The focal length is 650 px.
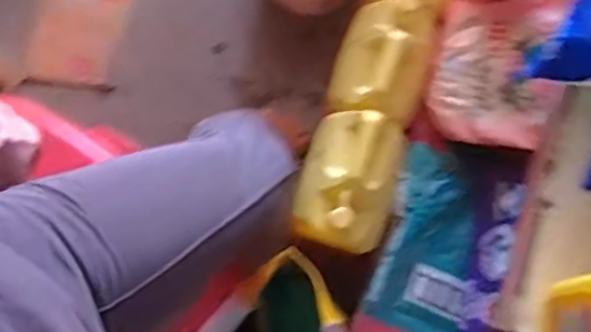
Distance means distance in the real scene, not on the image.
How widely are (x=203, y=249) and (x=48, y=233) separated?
0.472 feet

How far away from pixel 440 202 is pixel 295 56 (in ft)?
1.28

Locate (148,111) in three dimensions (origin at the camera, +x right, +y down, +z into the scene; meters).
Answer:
(-0.275, -0.103, 1.199)

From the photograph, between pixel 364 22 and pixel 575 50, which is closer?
pixel 575 50

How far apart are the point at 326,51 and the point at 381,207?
14.15 inches

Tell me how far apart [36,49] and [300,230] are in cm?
64.2

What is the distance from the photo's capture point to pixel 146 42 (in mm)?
1227

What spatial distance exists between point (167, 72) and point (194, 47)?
0.227 feet

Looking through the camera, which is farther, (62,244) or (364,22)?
(364,22)

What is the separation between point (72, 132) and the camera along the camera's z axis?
754 mm

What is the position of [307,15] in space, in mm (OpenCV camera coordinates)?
(21, -277, 1181)

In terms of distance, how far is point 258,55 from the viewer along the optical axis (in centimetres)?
120.7

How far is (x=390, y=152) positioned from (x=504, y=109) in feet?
0.58

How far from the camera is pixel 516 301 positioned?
60.3 centimetres

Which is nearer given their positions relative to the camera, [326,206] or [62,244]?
[62,244]

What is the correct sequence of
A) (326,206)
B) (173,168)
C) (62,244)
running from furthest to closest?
(326,206) > (173,168) > (62,244)

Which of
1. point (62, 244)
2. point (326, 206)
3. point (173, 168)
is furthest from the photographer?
point (326, 206)

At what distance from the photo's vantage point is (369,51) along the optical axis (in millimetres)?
961

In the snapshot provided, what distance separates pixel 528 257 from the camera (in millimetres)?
605

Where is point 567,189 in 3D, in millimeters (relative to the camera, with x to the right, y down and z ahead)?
(249, 19, 615)

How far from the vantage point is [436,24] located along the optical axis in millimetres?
1023

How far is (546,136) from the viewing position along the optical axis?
631mm

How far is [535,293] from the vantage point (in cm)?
59.4
